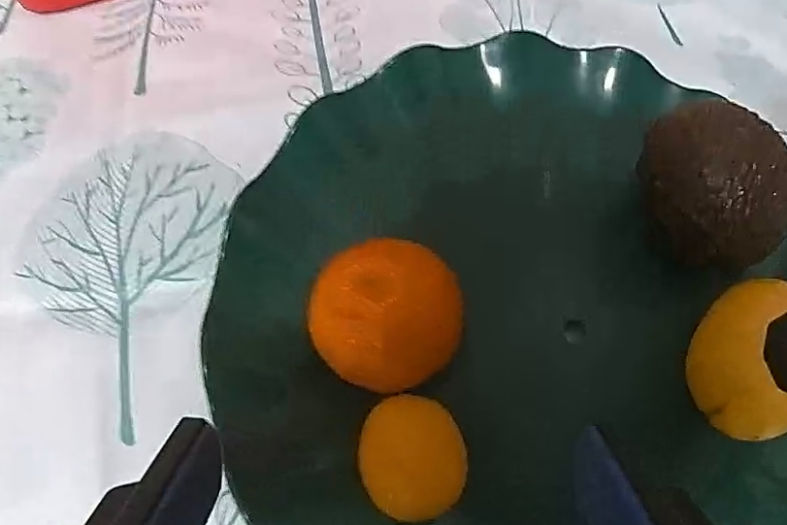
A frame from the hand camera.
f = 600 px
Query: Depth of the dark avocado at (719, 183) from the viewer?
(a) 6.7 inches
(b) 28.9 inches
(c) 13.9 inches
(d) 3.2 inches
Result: a
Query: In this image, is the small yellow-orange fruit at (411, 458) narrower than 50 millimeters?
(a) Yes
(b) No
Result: a
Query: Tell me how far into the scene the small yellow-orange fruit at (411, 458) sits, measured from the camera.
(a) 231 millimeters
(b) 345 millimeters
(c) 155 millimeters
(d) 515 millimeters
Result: c
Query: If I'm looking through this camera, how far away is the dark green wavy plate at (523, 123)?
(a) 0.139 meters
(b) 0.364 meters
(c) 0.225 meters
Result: c
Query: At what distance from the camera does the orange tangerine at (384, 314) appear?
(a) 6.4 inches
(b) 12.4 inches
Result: a
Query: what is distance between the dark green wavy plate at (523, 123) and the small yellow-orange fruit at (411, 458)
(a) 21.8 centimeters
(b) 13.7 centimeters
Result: b
